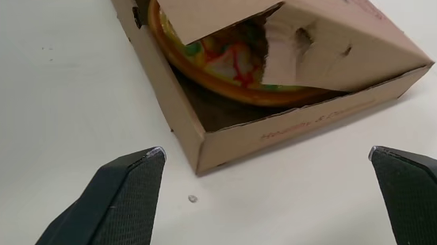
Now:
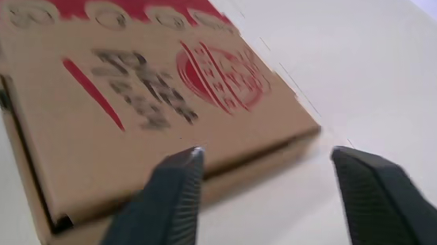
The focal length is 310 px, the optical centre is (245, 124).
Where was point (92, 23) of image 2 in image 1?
out of view
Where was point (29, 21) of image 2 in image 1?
out of view
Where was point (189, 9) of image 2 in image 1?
out of view
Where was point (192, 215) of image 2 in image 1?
on the gripper
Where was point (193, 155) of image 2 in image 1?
on the gripper
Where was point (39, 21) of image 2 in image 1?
out of view
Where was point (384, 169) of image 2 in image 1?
on the gripper
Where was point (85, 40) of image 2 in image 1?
out of view
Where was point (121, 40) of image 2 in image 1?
out of view
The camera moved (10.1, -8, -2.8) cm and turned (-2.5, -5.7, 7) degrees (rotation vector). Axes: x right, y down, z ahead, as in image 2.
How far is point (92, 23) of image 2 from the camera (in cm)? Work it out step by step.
Match in image 1: out of view, so can't triangulate
Depth ≈ 21.3 cm
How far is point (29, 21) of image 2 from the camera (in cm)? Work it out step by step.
Match in image 1: out of view, so can't triangulate
Depth ≈ 19.1 cm
